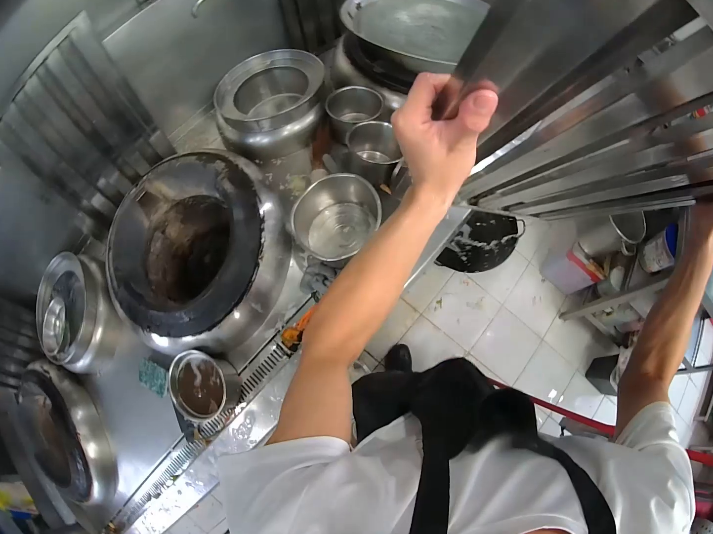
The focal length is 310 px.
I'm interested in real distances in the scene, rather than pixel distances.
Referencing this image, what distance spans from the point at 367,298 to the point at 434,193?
128 millimetres

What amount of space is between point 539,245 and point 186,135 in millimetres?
1804

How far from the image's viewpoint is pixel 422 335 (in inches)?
56.35

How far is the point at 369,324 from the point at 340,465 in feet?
0.532

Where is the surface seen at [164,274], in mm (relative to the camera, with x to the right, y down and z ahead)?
(-592, 29, 809)

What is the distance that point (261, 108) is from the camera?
912 mm

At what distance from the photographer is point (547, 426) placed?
125.3cm

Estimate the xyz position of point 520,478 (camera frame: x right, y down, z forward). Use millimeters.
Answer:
(132, 182, 184)

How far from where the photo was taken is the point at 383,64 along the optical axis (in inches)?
28.53

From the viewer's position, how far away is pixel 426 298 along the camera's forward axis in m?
1.461

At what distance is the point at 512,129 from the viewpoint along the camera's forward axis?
0.208m

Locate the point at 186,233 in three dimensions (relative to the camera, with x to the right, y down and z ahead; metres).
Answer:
(-0.556, -0.101, 0.882)

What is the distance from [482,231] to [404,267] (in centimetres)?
130.3

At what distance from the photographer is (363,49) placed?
2.484 ft

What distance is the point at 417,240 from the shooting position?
0.947 ft

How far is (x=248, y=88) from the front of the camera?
85.1 centimetres

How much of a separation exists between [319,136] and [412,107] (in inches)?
24.75

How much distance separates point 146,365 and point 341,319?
26.63 inches
